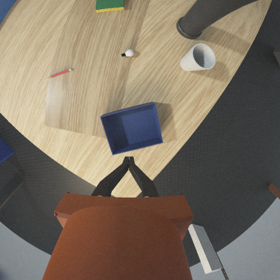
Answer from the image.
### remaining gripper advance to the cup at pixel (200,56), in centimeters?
About 19.9 cm, forward only.

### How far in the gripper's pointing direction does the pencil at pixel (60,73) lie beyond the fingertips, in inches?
Around 8.8 in forward.

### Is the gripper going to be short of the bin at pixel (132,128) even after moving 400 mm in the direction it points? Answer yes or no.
no

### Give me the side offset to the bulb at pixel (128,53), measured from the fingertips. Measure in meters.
My estimate is 0.013 m left.

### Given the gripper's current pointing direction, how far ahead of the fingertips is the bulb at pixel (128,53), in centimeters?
22.0 cm in the pointing direction.

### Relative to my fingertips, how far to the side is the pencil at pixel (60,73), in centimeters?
That's 23.4 cm left.

